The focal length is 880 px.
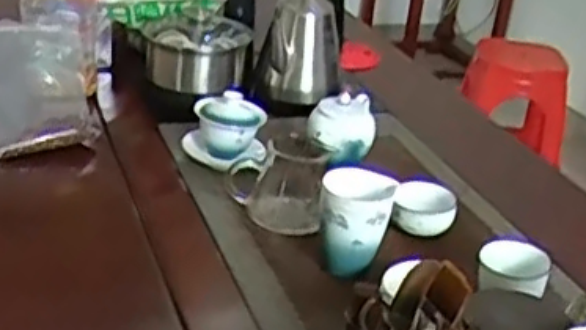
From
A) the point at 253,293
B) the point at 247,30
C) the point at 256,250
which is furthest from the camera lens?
the point at 247,30

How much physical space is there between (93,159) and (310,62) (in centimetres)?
38.6

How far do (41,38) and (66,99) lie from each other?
9.5 centimetres

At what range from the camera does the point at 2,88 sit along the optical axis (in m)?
1.20

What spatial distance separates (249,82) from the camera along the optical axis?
139.8 cm

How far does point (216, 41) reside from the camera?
1340 mm

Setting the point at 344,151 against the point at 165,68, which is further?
the point at 165,68

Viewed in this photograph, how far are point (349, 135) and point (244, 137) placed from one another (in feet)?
0.49

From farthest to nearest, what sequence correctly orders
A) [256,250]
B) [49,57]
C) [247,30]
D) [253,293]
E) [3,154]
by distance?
[247,30], [49,57], [3,154], [256,250], [253,293]

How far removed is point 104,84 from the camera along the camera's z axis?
1.45m

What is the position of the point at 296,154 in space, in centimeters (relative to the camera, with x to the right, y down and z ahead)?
(0.4, -1.2, 105.9)

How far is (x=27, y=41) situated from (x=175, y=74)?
215mm

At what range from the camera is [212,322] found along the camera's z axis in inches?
53.71

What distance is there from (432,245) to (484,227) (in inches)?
2.75

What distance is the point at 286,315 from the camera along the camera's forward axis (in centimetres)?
89.3

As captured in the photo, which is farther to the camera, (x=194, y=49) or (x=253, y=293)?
(x=194, y=49)

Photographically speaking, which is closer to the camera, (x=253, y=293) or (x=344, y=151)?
(x=253, y=293)

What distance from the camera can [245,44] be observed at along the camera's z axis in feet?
4.43

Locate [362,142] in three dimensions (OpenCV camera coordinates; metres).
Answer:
(0.094, -0.031, 1.207)

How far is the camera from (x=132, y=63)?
1.43 meters

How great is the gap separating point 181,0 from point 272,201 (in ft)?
1.47

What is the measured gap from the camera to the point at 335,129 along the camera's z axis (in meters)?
1.20

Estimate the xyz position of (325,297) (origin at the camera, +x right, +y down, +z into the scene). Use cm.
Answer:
(3.6, 14.3, 95.0)
